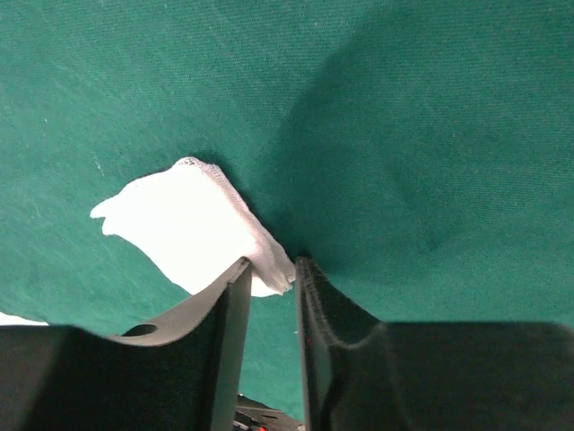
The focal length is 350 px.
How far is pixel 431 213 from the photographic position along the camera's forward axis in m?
0.111

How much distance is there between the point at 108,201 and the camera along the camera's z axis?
14.7cm

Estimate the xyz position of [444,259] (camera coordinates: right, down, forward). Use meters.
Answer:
(0.054, 0.014, 0.123)

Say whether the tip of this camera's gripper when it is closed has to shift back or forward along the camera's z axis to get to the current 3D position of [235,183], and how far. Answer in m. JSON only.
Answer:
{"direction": "back", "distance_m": 0.027}

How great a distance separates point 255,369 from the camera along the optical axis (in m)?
0.228

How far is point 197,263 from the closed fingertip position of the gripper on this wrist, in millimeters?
34

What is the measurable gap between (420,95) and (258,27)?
0.141 ft

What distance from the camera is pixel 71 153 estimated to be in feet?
0.436

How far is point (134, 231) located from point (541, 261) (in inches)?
6.08

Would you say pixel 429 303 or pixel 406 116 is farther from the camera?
pixel 429 303

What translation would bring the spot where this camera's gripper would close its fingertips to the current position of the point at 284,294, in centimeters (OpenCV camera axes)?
(0.5, 1.6, 1.1)

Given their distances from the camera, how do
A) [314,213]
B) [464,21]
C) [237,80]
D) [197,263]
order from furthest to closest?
[197,263], [314,213], [237,80], [464,21]

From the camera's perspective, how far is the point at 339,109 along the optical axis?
0.309 ft

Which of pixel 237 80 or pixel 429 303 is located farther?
pixel 429 303

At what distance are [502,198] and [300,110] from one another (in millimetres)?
63

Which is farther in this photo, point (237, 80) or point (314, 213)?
point (314, 213)

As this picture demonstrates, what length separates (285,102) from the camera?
0.097 meters

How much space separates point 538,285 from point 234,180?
11.1 cm

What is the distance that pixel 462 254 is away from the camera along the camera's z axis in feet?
0.390

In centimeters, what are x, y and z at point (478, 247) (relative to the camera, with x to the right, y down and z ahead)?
(6.2, 0.9, 11.5)

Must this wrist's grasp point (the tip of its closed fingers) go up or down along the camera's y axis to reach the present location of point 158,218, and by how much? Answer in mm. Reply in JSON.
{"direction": "up", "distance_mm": 19}

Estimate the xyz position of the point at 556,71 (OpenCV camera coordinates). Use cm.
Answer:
(5.8, -3.2, 7.6)

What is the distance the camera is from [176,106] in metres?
0.106

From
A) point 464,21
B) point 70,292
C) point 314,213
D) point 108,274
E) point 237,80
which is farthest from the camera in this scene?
point 70,292

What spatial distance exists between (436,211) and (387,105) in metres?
0.039

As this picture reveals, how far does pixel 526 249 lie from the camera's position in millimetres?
111
